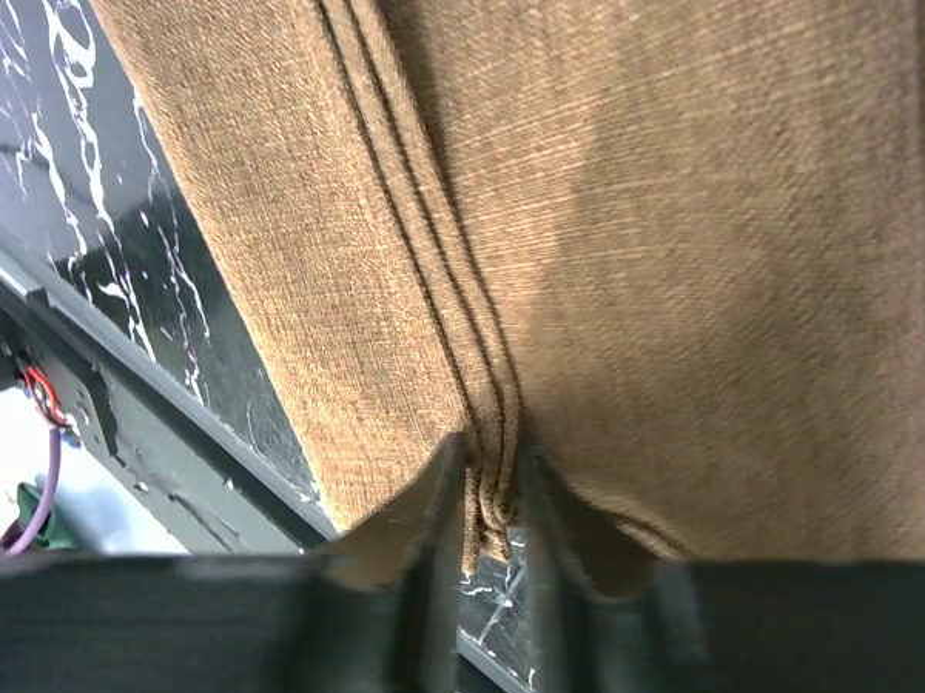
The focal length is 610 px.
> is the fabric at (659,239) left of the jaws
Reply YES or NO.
NO.
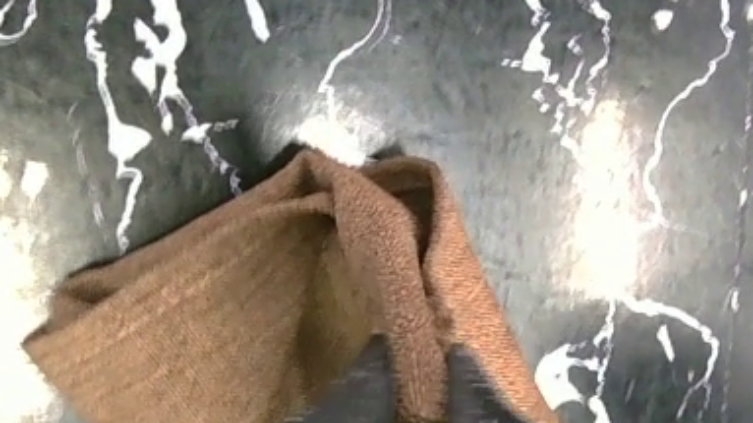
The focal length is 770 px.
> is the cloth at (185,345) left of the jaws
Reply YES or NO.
YES.
